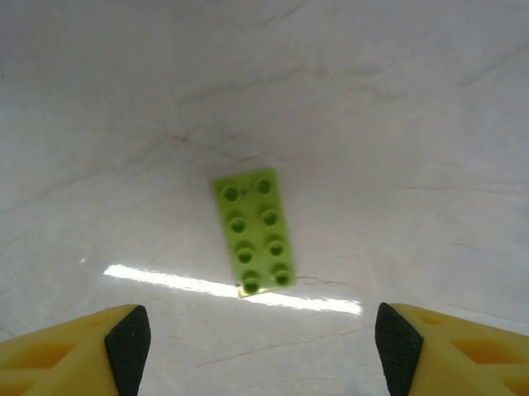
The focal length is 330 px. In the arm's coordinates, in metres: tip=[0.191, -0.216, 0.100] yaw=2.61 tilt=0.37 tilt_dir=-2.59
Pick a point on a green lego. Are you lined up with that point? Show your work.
Green lego: pixel (249, 201)
Going straight down, the gripper lands at: (235, 251)
Offset right in the picture ≈ 0.007 m
Offset up in the picture ≈ 0.025 m
Picture right, in the arm's axes = (cos(yaw), sin(yaw)) = (cos(2.61), sin(2.61)) = (-0.862, 0.507)
Picture up, in the arm's axes = (-sin(yaw), cos(yaw)) = (-0.507, -0.862)
Move = offset right × picture right + offset up × picture up = 0.007 × (-0.862, 0.507) + 0.025 × (-0.507, -0.862) = (-0.019, -0.018) m
Target = tip + move = (0.191, -0.216) + (-0.019, -0.018) = (0.172, -0.234) m
Distance to move = √((-0.019)² + (-0.018)²) = 0.026 m
Lined up (within 0.02 m)? 0.026 ≥ 0.02, so no
